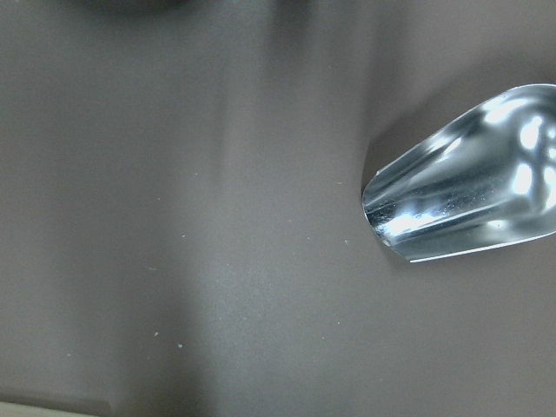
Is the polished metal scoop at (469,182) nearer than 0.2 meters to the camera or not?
nope
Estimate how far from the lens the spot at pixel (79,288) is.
About 0.285 meters.
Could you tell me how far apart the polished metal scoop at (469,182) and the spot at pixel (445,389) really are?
I get 0.172 meters.
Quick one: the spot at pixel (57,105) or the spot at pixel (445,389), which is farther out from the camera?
The spot at pixel (445,389).
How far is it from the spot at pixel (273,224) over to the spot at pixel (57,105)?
My estimate is 0.162 meters.
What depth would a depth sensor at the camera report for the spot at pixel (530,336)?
It's about 0.319 meters away.
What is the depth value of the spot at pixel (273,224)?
The spot at pixel (273,224) sits about 0.286 meters away.
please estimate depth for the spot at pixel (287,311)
0.299 meters or so.
